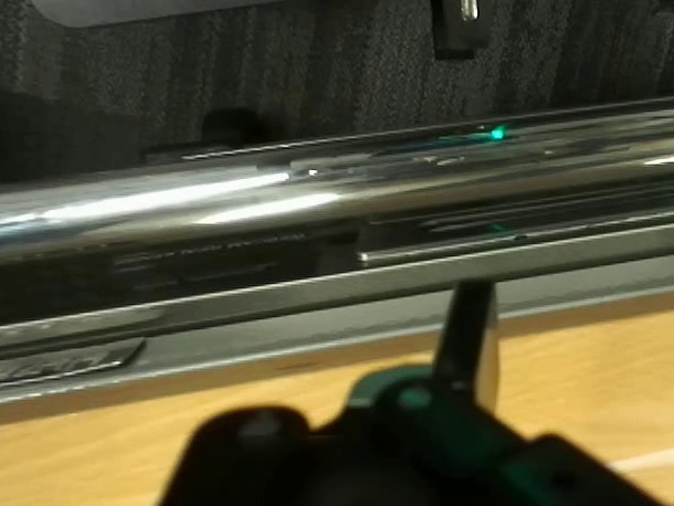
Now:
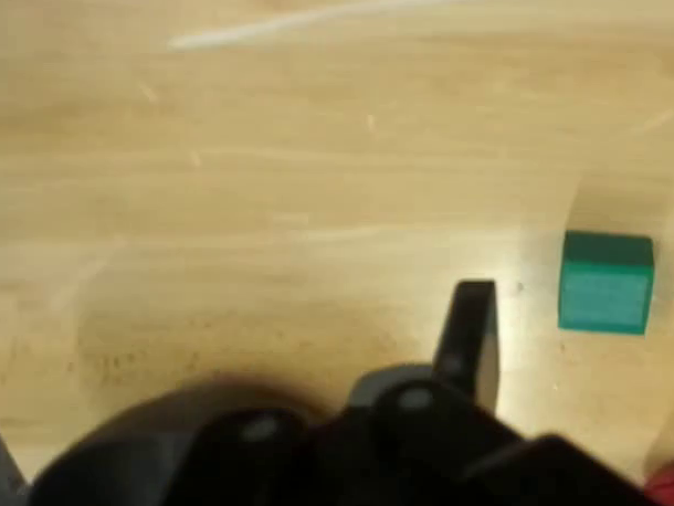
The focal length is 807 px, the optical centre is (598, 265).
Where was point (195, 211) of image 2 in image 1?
out of view
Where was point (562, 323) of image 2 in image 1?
out of view
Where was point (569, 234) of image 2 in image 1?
out of view
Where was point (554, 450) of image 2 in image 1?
on the gripper
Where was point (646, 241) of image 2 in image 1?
out of view
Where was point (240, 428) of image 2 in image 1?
on the gripper
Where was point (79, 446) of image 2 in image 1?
out of view
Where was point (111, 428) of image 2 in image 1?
out of view
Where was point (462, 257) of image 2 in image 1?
out of view
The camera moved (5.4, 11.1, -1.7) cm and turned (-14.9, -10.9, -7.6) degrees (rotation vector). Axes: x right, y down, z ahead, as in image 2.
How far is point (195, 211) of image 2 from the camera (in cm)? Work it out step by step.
Match in image 1: out of view, so can't triangulate
Depth: about 36.1 cm
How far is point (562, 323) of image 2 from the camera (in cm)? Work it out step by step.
Match in image 1: out of view, so can't triangulate
Depth: about 34.8 cm
